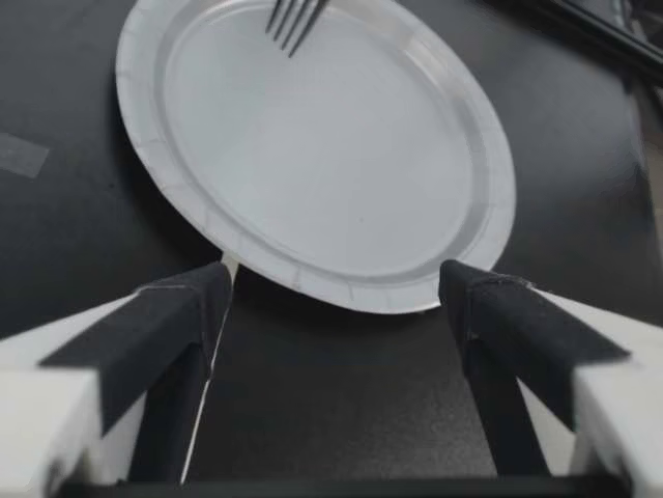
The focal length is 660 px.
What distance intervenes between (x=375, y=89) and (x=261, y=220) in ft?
0.446

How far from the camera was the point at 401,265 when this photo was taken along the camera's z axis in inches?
14.41

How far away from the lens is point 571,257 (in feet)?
1.447

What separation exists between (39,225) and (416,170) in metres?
0.216

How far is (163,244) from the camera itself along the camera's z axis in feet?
1.016

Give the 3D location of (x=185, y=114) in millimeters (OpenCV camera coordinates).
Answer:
(-87, -69, 347)

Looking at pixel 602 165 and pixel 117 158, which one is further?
pixel 602 165

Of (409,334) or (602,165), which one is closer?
(409,334)

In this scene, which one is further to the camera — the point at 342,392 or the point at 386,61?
the point at 386,61

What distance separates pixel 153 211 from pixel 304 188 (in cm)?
8.3

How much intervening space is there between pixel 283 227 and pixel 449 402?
125 millimetres

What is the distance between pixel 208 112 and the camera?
0.354m

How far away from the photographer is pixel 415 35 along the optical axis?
0.447m

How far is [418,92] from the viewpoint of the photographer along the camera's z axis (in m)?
0.441

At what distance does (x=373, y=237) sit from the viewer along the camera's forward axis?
0.367m

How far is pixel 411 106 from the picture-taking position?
43.2 centimetres

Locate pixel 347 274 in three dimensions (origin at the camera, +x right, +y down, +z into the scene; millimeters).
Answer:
(-2, 15, 347)

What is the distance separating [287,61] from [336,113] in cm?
4.3

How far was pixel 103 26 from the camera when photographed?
13.75 inches

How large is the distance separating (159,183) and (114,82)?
0.069 meters

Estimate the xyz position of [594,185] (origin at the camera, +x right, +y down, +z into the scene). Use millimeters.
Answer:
(179, -45, 490)
